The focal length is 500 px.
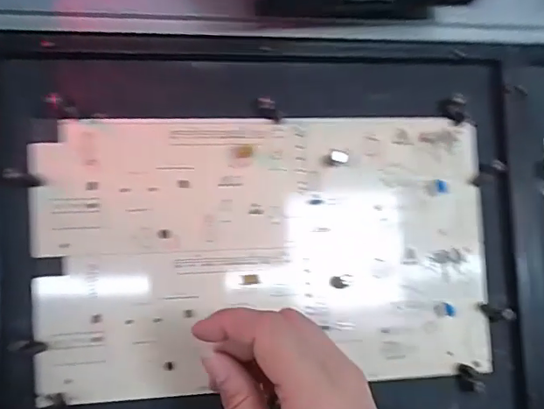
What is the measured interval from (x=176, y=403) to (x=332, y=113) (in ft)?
0.696

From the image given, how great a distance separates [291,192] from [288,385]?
0.491 ft

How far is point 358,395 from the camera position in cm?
21.8

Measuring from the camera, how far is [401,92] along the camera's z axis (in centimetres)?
35.3

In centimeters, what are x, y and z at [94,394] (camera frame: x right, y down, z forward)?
(-10.6, 11.4, 28.2)

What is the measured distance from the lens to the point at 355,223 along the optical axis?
1.100 ft

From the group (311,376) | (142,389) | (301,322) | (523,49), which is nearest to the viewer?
(311,376)

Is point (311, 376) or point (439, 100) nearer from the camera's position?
point (311, 376)

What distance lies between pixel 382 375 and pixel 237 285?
0.367 feet

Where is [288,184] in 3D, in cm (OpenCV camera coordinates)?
(1.0, -1.2, 33.1)

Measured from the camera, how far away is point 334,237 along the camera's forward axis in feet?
1.091

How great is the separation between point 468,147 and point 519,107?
0.141 feet

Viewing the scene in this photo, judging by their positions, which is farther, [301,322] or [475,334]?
[475,334]

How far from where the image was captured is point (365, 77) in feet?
1.130

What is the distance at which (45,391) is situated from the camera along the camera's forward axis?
0.278m

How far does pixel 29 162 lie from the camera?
296 millimetres

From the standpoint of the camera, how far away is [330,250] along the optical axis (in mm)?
331

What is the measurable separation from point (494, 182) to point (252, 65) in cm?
18.3

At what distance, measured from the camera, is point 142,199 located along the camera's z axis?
0.311m

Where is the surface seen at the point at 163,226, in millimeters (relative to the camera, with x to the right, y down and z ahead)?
(-69, 15, 312)

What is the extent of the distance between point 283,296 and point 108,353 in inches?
4.50

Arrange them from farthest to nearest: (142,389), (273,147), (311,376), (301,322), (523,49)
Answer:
(523,49)
(273,147)
(142,389)
(301,322)
(311,376)

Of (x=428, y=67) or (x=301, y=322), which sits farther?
(x=428, y=67)
